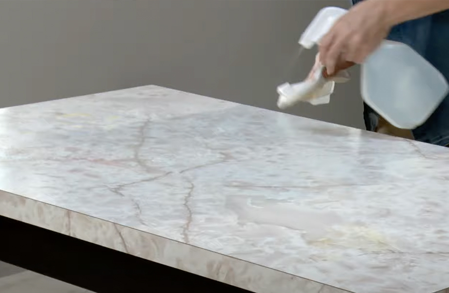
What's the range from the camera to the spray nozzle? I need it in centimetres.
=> It's about 227 centimeters away.
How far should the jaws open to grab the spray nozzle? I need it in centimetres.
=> It's about 4 centimeters across.
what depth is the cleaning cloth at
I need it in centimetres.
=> It's about 220 centimeters away.
